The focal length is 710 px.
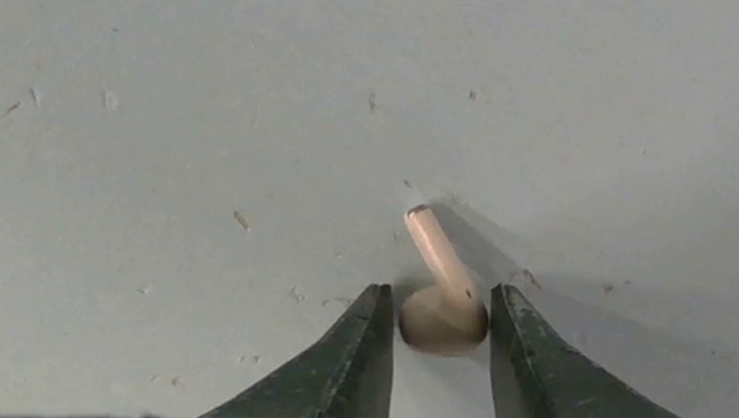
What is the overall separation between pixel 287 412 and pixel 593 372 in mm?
42

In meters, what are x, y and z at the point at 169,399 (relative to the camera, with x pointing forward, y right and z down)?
(0.159, -0.043, 0.042)

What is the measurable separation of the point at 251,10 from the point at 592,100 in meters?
0.069

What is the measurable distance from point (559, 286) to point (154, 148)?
3.49 inches

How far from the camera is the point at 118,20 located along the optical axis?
0.444 ft

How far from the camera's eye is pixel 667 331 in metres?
0.155

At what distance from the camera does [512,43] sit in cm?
13.6

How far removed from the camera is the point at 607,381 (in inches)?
3.58

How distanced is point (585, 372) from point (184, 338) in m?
0.092

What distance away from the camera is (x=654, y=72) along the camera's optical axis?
0.138 metres

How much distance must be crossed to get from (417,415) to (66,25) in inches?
4.24

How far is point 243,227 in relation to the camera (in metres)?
0.147

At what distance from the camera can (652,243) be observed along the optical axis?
5.86 inches

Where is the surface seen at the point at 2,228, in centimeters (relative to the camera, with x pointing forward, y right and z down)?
(14.7, -7.2, 0.4)

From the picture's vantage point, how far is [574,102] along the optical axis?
0.140 metres

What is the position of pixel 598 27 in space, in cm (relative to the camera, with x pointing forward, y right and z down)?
(13.5, 4.5, -3.6)

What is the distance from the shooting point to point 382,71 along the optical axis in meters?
0.138

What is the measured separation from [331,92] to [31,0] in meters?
0.056
